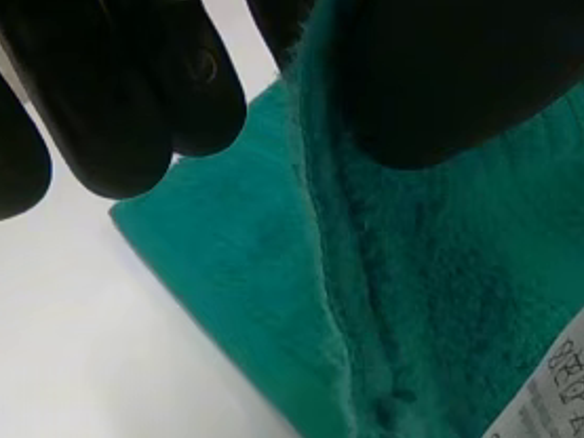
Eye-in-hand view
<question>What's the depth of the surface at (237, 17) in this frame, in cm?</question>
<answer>Estimated at 58.2 cm.</answer>
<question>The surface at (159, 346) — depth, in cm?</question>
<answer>32.2 cm from the camera.</answer>
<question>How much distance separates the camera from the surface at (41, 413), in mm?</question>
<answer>Depth: 329 mm.</answer>
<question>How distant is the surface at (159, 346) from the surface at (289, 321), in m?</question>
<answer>I'd say 0.059 m.</answer>
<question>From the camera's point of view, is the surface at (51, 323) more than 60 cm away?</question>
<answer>No</answer>
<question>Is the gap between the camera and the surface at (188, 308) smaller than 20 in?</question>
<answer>Yes</answer>
